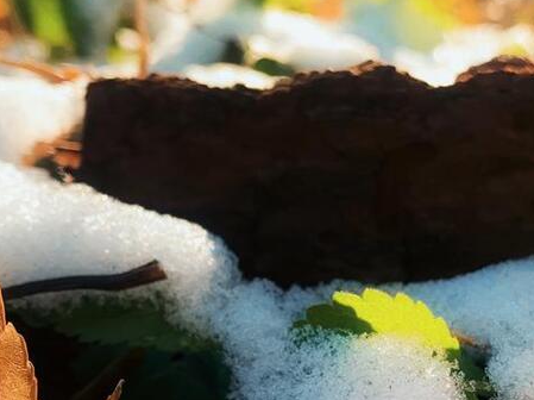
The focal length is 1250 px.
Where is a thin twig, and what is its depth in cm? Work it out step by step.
Pixel: (89, 281)
Endpoints: (1, 293), (163, 273)
Apparent span = sqrt((163 - 1)**2 + (293 - 273)**2) = 163 px
Actual span ~ 2.6 cm
Depth = focal length * actual span / apparent span = 1250 * 2.6 / 163 = 19.9 cm
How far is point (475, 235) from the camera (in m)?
0.214
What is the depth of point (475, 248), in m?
0.214
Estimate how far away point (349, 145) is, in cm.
21.1
